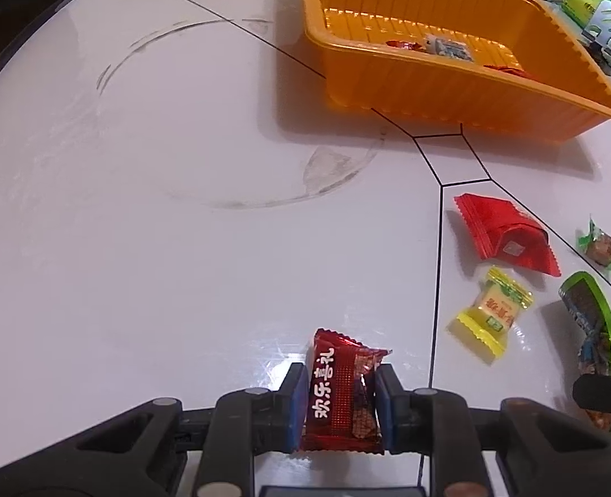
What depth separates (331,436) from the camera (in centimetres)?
14.1

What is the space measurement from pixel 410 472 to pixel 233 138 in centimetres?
21.6

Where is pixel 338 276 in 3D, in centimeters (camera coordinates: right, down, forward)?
(1.7, 1.5, 21.8)

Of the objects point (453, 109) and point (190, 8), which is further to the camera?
point (190, 8)

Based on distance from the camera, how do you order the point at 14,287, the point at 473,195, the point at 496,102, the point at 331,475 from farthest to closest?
the point at 496,102 → the point at 473,195 → the point at 14,287 → the point at 331,475

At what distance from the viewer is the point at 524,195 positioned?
276 mm

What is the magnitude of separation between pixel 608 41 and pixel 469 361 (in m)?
0.520

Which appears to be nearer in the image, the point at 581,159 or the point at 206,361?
the point at 206,361

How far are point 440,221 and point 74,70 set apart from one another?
30.0cm

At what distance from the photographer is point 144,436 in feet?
0.252

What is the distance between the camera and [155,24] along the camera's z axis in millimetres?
323

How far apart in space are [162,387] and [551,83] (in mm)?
414

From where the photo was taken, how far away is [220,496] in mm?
59

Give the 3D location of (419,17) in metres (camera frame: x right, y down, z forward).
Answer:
(0.112, -0.241, 0.378)

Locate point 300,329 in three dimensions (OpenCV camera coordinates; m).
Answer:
(-0.003, 0.039, 0.200)

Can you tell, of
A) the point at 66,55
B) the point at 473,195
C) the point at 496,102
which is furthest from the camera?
the point at 66,55

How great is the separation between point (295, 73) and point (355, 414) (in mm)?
253

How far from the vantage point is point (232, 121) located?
0.878 feet

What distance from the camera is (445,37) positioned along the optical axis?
380 mm

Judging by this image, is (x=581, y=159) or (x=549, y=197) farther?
(x=581, y=159)

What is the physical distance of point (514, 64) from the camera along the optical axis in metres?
0.378

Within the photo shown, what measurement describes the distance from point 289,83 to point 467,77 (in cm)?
12.8

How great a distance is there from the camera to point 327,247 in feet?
0.744
